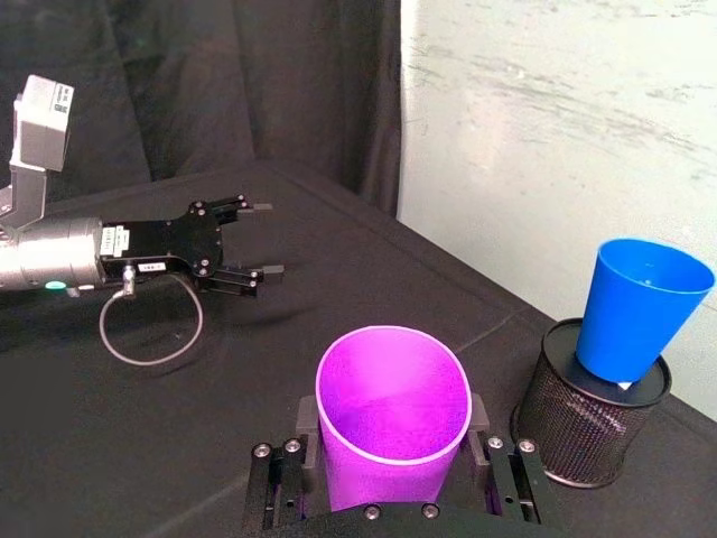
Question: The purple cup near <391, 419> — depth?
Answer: 178mm.

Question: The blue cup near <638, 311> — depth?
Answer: 255mm.

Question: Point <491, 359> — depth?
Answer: 441mm.

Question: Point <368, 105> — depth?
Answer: 927mm.

